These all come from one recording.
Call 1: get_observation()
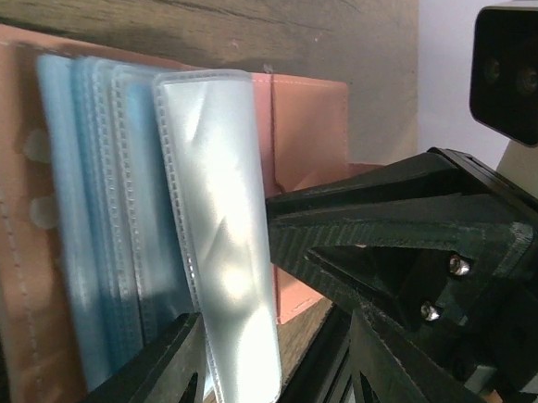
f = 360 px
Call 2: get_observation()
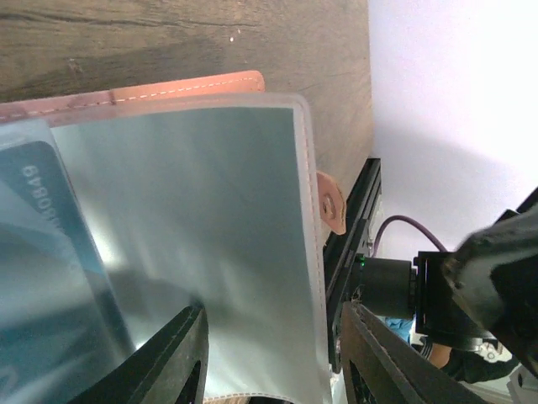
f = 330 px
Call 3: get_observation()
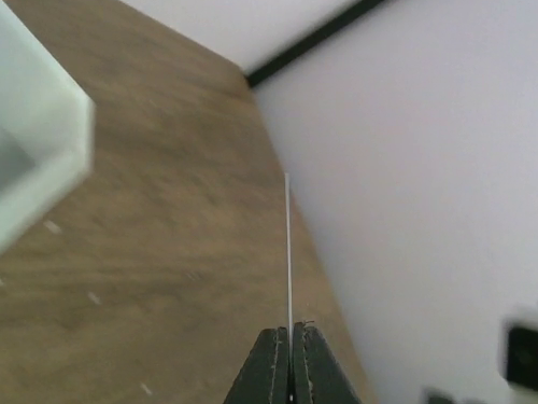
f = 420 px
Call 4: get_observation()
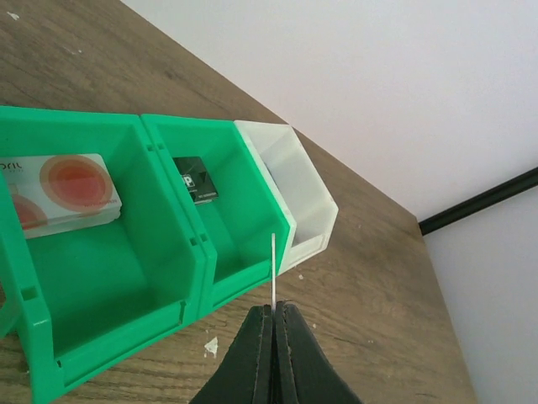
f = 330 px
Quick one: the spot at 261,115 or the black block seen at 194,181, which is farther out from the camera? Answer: The spot at 261,115 is more distant.
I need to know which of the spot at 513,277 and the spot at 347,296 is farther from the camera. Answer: The spot at 513,277, it's more distant.
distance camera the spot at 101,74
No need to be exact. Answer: Roughly 386 mm.
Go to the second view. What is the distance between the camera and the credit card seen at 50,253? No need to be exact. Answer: Estimated at 65 mm.
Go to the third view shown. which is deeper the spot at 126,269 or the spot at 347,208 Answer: The spot at 347,208 is the more distant one.
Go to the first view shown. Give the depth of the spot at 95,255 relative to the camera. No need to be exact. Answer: It's about 78 mm away.
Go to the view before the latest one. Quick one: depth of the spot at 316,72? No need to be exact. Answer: 821 mm.
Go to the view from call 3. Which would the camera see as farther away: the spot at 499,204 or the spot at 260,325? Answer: The spot at 499,204 is more distant.
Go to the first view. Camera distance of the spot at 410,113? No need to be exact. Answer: Its depth is about 509 mm.
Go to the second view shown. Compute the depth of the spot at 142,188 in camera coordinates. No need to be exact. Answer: It's about 79 mm away.
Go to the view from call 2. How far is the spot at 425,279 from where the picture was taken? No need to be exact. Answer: 317 mm or so.
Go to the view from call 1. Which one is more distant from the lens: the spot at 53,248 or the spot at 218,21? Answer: The spot at 218,21 is more distant.
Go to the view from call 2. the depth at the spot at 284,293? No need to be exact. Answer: That's 82 mm.
